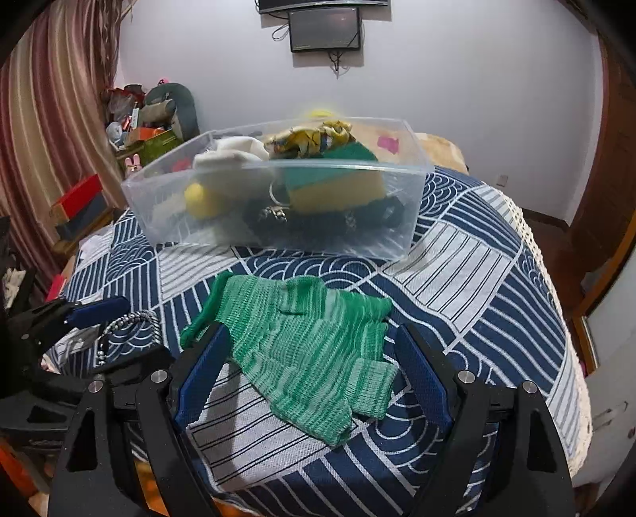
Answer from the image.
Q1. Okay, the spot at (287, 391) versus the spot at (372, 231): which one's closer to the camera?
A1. It's the spot at (287, 391).

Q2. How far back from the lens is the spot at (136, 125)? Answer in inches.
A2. Roughly 47.1 inches.

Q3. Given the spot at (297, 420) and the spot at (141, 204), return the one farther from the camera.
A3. The spot at (141, 204).

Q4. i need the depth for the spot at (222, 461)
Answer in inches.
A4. Somewhere near 3.2 inches.

